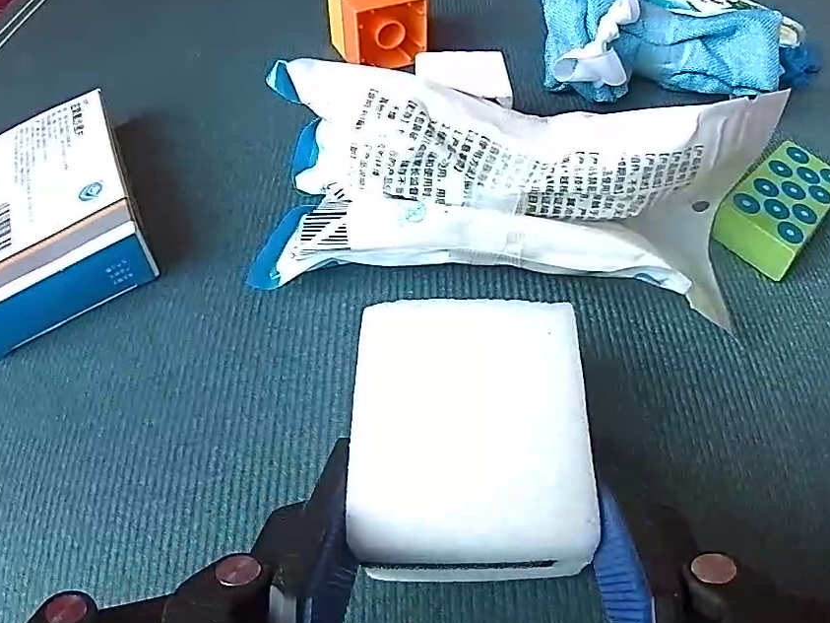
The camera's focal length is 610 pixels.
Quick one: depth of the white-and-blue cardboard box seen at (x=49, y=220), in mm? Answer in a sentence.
The distance from the camera to the white-and-blue cardboard box seen at (x=49, y=220) is 151 millimeters.

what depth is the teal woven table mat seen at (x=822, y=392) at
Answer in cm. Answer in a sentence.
From where the picture was taken, the teal woven table mat seen at (x=822, y=392) is about 15.4 centimeters away.

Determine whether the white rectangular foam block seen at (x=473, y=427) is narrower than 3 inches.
yep

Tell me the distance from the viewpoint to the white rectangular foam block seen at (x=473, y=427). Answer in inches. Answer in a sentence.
The z-distance from the camera to the white rectangular foam block seen at (x=473, y=427) is 4.2 inches.

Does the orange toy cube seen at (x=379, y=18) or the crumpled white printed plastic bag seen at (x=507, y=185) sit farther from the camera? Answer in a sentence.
Out of the orange toy cube seen at (x=379, y=18) and the crumpled white printed plastic bag seen at (x=507, y=185), the one further from the camera is the orange toy cube.

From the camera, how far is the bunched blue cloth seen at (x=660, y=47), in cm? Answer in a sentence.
From where the picture was taken, the bunched blue cloth seen at (x=660, y=47) is about 22.4 centimeters away.

